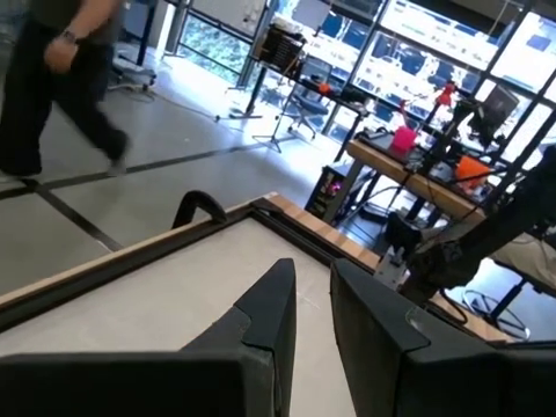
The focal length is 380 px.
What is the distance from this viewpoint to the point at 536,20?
3.466 metres

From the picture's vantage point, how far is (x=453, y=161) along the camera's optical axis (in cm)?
196.5

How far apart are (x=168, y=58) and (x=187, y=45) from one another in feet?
0.995

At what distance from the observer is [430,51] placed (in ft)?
12.051

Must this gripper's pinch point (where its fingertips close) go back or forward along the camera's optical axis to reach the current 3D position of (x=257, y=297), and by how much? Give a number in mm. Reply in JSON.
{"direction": "back", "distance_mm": 29}

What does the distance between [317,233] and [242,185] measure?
2.253 m

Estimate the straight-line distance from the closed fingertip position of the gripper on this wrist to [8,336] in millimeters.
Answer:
390

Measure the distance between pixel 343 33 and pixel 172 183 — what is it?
2.449m

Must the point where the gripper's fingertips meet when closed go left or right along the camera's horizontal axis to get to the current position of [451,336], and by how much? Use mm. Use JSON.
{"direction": "right", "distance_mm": 19}

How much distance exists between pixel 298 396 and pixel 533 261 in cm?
234.0

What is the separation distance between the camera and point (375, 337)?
69 millimetres

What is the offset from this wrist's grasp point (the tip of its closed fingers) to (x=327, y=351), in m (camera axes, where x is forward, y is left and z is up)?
(0.437, -0.062, -0.190)

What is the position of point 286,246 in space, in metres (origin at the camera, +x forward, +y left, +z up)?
(0.780, -0.018, -0.078)

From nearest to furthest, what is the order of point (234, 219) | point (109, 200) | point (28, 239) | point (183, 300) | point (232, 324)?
point (232, 324), point (183, 300), point (234, 219), point (28, 239), point (109, 200)

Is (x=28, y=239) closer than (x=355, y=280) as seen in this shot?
No

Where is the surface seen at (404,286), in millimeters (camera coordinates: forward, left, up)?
(718, -244, -150)

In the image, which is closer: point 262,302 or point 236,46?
point 262,302

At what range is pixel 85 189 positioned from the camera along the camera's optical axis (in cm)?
208.2

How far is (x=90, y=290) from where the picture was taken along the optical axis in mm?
459

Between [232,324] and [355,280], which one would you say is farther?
[355,280]

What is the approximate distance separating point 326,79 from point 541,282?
2.681 meters

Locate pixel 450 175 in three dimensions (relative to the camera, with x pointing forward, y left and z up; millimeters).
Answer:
(1917, -882, 169)

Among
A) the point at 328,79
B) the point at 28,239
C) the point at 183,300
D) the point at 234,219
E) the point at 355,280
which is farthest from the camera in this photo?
the point at 328,79

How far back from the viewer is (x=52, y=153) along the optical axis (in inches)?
88.51

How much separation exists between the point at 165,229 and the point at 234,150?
72.20 inches

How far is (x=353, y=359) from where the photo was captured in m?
0.083

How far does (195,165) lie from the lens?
3027 millimetres
